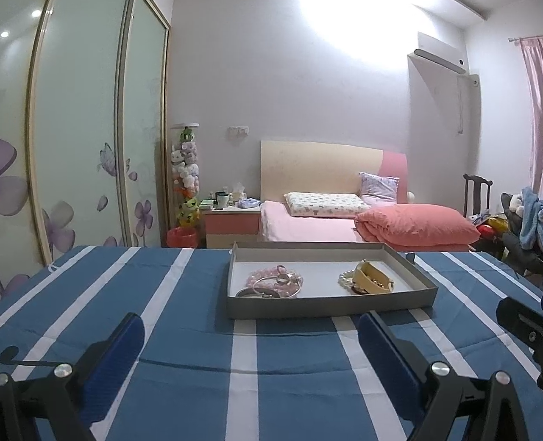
* **estimated depth of point column 84, row 144:** 1.016 metres.
* **estimated depth of point column 327, row 234:** 1.623 metres.
* **estimated depth of point column 145, row 67:** 1.582 metres.
* **estimated depth of point column 152, row 258:** 0.489 metres.
* **estimated depth of point column 411, row 167:** 2.446 metres.
